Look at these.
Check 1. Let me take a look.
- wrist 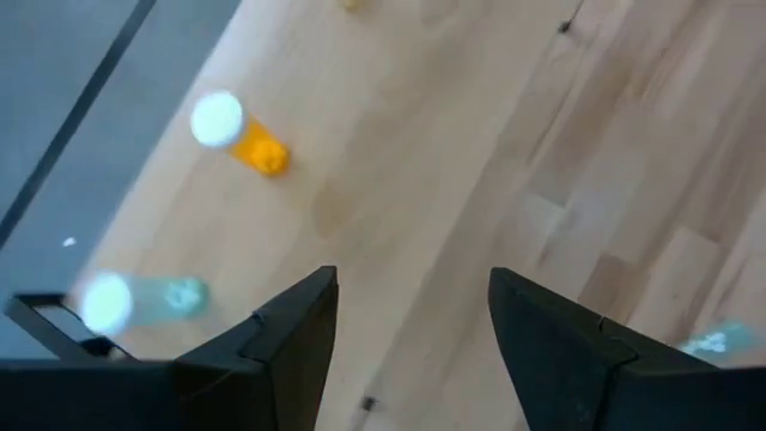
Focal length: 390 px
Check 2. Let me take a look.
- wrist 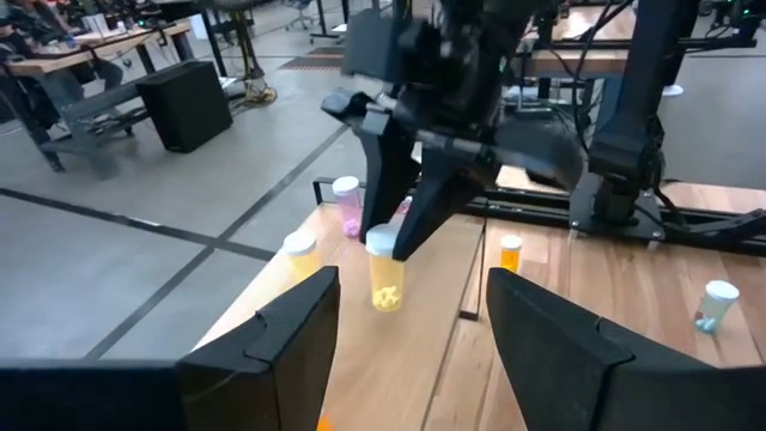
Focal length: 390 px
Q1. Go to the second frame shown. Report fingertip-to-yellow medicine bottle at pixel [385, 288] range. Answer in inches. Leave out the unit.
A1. 6.0

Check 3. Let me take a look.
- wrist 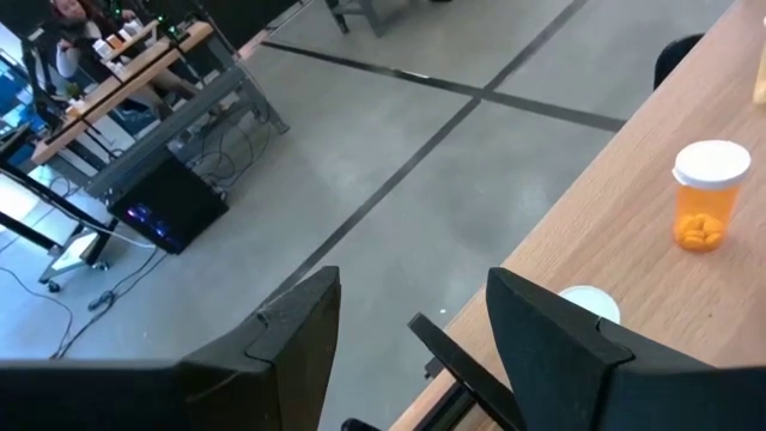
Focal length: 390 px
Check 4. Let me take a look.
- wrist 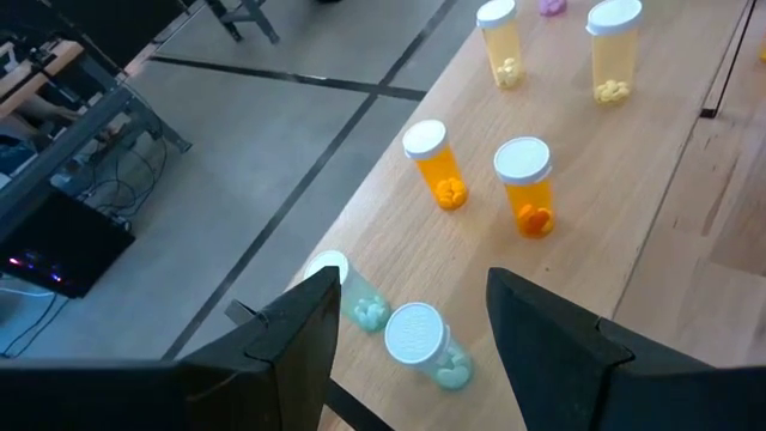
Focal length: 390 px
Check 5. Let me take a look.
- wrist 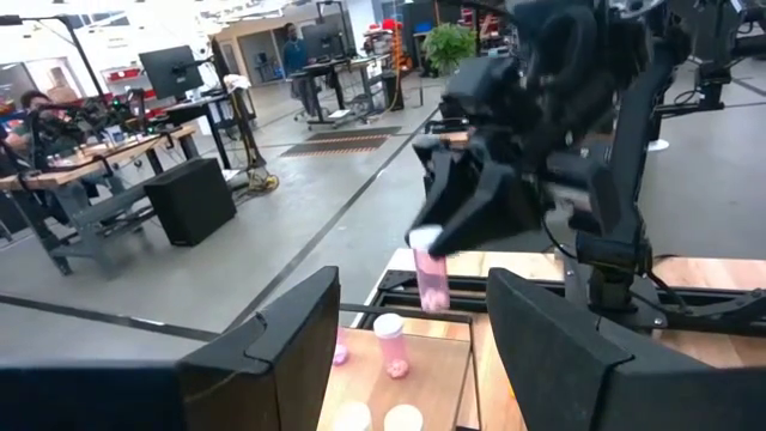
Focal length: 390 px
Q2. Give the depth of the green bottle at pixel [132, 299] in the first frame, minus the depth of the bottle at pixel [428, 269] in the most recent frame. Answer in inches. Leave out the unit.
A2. -3.4

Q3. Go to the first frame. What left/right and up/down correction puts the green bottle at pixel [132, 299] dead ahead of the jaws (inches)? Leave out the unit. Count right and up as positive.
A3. [-4.8, -1.5]

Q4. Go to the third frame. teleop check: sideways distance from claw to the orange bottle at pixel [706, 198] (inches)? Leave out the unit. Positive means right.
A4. 5.6

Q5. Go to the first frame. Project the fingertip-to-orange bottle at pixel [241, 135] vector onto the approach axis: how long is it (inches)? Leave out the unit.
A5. 3.4

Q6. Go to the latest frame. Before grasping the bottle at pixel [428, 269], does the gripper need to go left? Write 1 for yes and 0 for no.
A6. 0

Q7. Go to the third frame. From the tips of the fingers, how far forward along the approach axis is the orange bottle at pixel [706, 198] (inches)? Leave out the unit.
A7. 3.1

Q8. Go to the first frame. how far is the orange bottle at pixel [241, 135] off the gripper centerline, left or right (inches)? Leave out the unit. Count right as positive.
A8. -3.1

